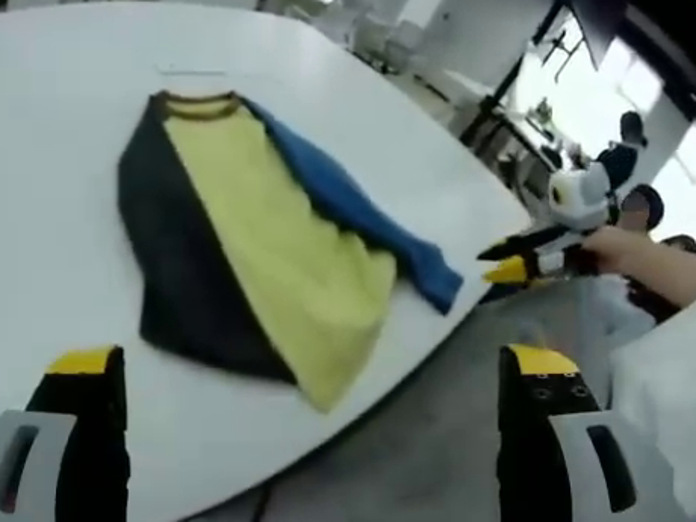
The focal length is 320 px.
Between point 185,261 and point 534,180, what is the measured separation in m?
2.229

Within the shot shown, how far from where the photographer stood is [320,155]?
427mm

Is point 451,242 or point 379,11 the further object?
point 379,11

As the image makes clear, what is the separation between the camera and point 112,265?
0.217m

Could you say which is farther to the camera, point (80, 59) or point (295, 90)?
point (295, 90)

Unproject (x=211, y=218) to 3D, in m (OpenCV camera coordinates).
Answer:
(-0.125, -0.037, 0.273)

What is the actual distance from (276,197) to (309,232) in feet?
0.188

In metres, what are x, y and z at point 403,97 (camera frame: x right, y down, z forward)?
(0.179, -0.485, 0.871)

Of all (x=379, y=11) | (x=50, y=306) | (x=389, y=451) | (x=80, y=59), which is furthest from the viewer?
(x=379, y=11)

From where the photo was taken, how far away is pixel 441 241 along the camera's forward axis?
0.467 metres

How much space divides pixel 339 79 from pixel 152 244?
2.282 feet

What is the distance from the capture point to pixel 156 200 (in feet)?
0.827

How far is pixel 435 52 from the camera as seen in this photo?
14.026 ft

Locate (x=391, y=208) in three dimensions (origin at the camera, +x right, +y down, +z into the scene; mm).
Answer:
(63, -75, 458)

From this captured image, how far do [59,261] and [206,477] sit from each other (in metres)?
0.208

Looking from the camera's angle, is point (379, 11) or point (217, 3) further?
point (379, 11)

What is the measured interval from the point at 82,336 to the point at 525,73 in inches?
45.88

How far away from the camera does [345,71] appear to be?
31.66 inches

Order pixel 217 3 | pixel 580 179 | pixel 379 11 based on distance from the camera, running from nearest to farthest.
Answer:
pixel 580 179
pixel 217 3
pixel 379 11

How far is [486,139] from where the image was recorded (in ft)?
5.781

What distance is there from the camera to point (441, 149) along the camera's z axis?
72.8 cm

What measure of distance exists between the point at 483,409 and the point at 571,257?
206 mm

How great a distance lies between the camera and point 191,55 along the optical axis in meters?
0.490
